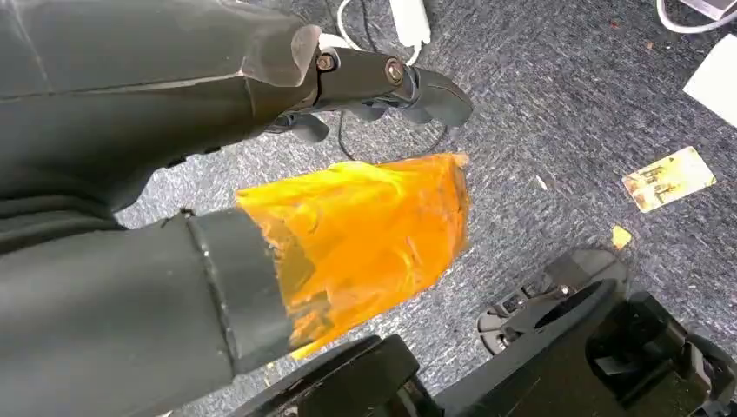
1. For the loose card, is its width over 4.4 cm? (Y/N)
Y
